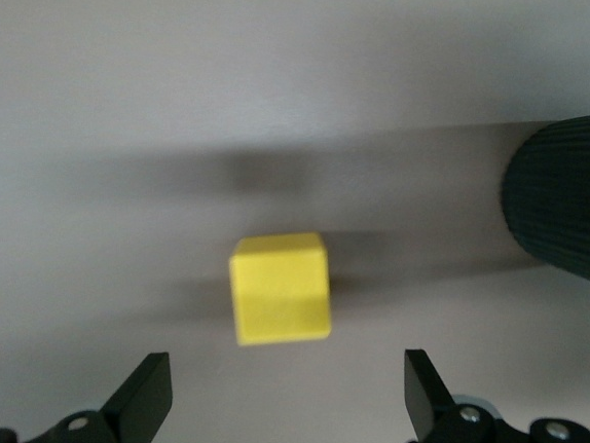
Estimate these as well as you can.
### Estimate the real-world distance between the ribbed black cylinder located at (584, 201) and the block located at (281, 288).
16 cm.

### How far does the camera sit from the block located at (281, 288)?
21 cm.

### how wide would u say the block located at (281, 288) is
5 cm.

